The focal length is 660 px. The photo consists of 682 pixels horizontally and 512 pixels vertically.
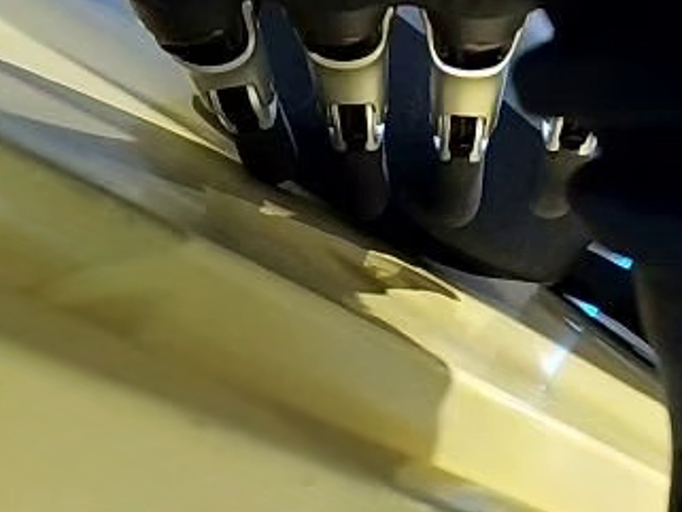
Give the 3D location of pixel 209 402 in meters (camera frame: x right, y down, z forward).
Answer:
(-0.016, 0.018, 0.080)

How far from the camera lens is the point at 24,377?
0.074 metres

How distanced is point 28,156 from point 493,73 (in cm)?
10.2

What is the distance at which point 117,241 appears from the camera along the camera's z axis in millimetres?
82

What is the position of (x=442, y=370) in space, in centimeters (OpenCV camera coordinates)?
(1.5, 1.6, 9.3)

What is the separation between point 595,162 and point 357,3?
0.125ft

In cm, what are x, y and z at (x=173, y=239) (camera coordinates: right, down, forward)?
(-2.0, -0.2, 8.4)

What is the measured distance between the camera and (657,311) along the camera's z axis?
63mm

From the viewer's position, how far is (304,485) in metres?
0.080

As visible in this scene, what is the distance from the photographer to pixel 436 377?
0.304 feet

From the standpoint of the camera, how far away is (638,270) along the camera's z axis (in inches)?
2.50

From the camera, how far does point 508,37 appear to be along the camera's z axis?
0.466 ft

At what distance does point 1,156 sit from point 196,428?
3.7 cm

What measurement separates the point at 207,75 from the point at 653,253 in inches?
4.55

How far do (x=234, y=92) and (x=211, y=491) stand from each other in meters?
0.102

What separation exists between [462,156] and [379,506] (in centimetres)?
11.3

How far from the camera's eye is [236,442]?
0.078 m

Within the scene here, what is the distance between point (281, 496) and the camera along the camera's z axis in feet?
0.261
